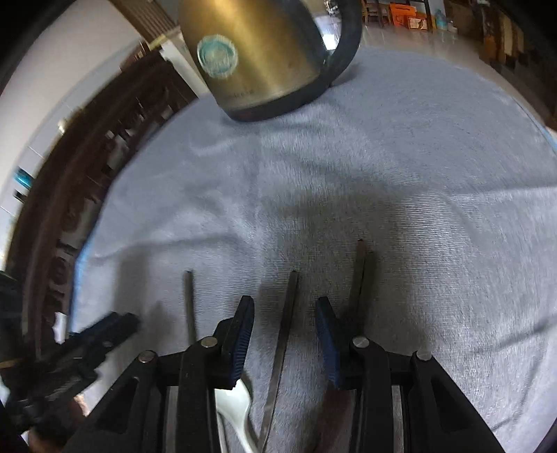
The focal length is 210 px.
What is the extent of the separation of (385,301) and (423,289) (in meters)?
0.025

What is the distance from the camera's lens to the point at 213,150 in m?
0.229

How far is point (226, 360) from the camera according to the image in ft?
0.230

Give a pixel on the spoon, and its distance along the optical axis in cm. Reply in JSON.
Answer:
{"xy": [232, 407], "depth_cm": 11.1}

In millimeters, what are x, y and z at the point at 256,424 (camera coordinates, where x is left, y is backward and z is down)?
(17, -105, 119)

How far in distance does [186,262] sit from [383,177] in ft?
0.574

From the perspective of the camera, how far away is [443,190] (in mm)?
115

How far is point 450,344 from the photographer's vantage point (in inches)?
3.28

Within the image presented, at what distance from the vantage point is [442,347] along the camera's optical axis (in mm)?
85

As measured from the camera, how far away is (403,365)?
0.063m

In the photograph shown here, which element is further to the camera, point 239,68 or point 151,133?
point 151,133

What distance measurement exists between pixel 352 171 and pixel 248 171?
0.094 meters

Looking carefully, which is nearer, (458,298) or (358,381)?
(358,381)

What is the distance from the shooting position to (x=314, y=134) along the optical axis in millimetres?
177

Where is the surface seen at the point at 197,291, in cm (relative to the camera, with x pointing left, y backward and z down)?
(6.7, -16.0, 3.6)

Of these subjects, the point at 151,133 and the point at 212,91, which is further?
the point at 151,133

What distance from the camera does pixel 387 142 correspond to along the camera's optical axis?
0.480 feet

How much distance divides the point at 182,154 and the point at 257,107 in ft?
0.422
